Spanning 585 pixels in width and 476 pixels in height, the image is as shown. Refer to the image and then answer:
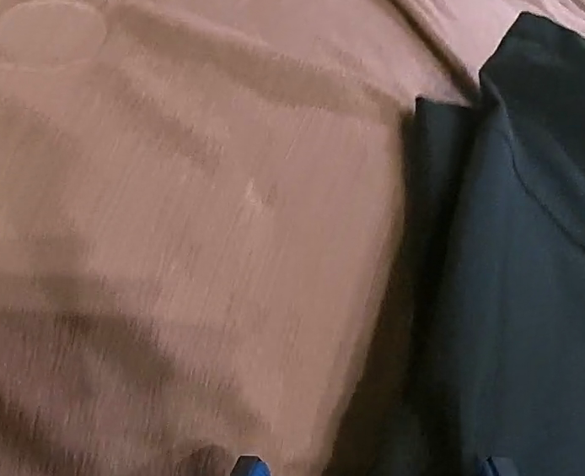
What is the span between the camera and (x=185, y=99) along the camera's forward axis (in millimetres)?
198

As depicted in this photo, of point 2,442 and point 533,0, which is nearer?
point 2,442

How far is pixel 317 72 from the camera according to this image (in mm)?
234

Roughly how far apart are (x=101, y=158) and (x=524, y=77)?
0.647 ft

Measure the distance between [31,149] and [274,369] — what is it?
112mm

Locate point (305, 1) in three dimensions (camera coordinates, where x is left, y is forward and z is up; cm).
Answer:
(-0.3, 27.3, 13.4)

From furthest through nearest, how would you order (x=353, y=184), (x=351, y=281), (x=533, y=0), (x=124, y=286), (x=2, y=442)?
(x=533, y=0), (x=353, y=184), (x=351, y=281), (x=124, y=286), (x=2, y=442)

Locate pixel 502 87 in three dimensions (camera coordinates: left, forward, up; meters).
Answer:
(-0.097, 0.230, 0.076)

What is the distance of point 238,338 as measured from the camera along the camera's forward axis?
15.4 centimetres

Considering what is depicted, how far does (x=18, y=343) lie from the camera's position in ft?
0.430

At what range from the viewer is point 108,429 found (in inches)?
5.03

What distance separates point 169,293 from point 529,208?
133mm

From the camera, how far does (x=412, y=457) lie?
0.120 m

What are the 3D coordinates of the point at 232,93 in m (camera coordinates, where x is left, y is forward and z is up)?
(0.026, 0.209, 0.060)

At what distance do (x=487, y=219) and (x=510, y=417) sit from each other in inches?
2.63

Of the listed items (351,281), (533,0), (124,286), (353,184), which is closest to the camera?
(124,286)

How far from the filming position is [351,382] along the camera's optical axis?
0.521 feet

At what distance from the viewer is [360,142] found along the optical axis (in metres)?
0.218

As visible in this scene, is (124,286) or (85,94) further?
(85,94)

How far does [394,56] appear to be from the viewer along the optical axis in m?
0.272

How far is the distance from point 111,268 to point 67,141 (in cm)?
5.4

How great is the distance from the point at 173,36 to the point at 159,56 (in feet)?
0.056

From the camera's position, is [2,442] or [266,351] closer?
[2,442]
